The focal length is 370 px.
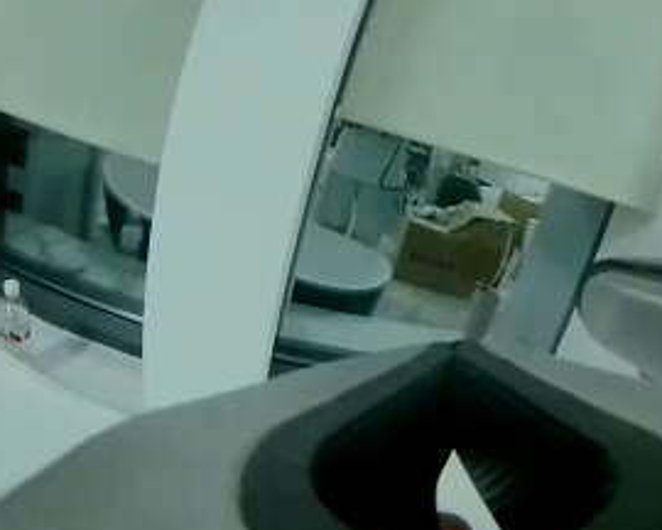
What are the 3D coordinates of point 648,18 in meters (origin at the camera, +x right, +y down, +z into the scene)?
(0.710, -0.557, 0.512)

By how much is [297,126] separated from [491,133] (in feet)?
1.298

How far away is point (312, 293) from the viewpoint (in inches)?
58.14

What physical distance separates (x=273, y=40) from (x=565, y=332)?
1152 millimetres

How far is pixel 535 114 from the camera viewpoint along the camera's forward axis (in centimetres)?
62.9

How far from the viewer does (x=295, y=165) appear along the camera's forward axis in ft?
1.744

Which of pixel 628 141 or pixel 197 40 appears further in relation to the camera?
pixel 628 141

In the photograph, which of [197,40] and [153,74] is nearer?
[197,40]

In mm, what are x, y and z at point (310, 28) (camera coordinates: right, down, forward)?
(-46, -314, 449)

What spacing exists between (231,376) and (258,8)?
0.593 meters

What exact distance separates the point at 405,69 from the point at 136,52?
0.515 metres

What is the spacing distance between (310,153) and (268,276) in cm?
20.3

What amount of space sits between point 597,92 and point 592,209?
452mm

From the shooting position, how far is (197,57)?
0.478m

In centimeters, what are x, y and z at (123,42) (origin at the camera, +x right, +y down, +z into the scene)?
(-42.1, -38.5, 62.7)

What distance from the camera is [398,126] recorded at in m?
0.651

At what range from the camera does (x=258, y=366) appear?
683 mm

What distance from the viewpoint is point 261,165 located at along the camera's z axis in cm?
53.4

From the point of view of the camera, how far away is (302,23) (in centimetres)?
44.7

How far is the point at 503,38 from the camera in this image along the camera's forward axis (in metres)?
0.567
